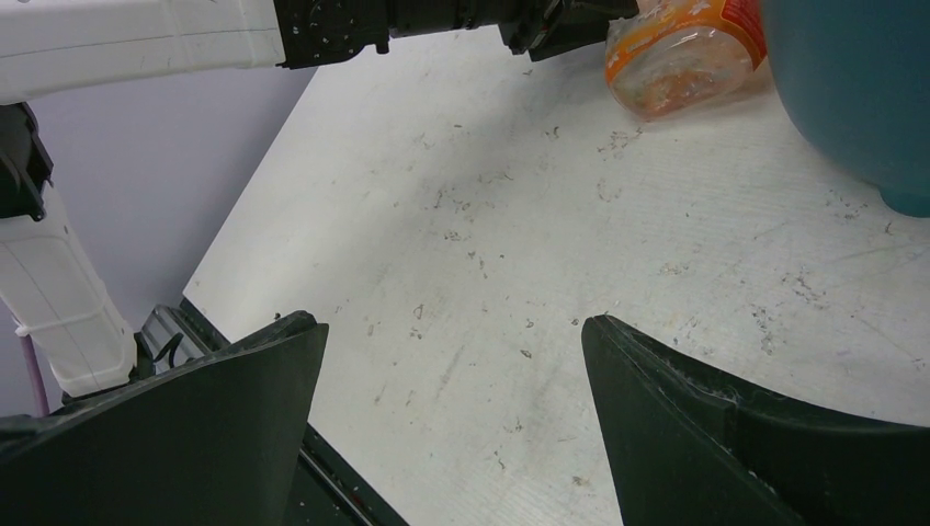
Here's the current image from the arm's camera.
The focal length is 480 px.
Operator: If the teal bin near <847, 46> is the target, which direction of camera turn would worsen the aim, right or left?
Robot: Left.
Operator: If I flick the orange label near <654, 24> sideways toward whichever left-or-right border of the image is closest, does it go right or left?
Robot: Right.
